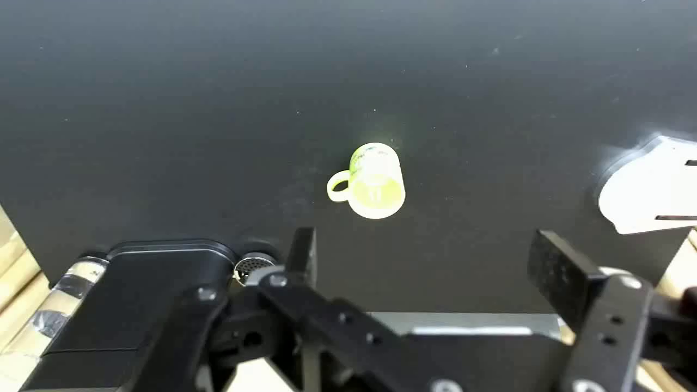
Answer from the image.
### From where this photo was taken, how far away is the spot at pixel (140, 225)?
Roughly 30.5 inches.

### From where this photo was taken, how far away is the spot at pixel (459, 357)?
Roughly 3.5 inches.

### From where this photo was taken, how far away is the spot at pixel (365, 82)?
Roughly 23.8 inches.

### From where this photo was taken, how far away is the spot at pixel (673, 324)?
Roughly 4.3 inches.

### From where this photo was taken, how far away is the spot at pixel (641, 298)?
Roughly 4.2 inches.

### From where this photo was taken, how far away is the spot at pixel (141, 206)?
Roughly 29.4 inches.

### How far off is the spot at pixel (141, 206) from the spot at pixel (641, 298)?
My estimate is 31.2 inches.

